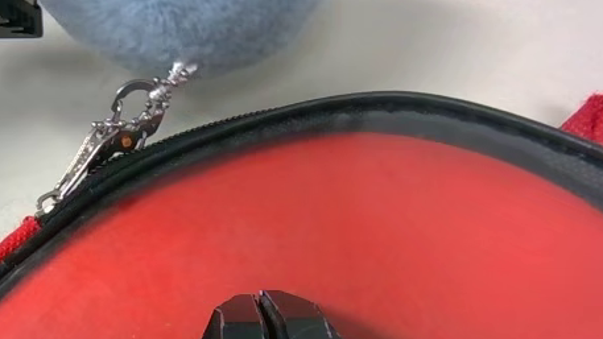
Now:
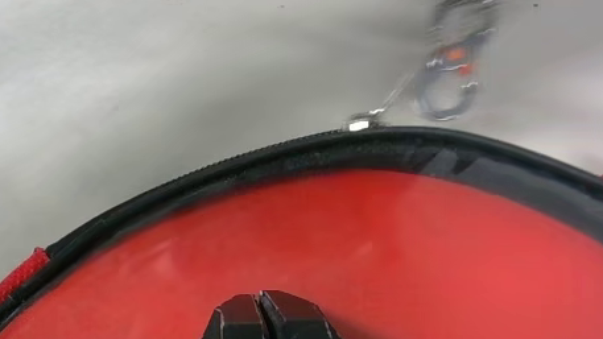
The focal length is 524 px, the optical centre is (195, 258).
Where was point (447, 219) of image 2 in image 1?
[425, 176]
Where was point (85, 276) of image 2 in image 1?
[77, 241]
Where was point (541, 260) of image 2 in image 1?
[514, 212]
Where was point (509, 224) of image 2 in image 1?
[484, 179]
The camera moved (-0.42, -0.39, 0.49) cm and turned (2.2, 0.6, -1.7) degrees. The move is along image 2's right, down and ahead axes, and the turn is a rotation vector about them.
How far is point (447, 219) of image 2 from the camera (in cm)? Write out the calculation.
Match in image 1: (425, 176)
Lens distortion: small
Without the rotation = (425, 176) rotated by (-2.2, -0.6, 1.7) degrees = (419, 204)
Shift in x = 419 − 447 = -28 px
Pixels from centre = 419 − 195 = 224 px
Depth = (focal length × move right − pixels from centre × move ahead) ÷ shift = (524 × (-0.42) − 224 × 0.49) ÷ (-28) = (-220.08 − 109.76) ÷ (-28) = -329.84 ÷ (-28) = 11.8 cm
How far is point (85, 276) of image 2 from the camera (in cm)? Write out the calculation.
Match in image 1: (77, 241)
Lens distortion: small
Without the rotation = (77, 241) rotated by (-2.2, -0.6, 1.7) degrees = (72, 258)
Shift in y = 258 − 276 = -18 px
Pixels from centre = 258 − 258 = 0 px
Depth = (focal length × move down − pixels from centre × move ahead) ÷ shift = (524 × (-0.39) − 0 × 0.49) ÷ (-18) = (-204.36 − 0) ÷ (-18) = -204.36 ÷ (-18) = 11.4 cm
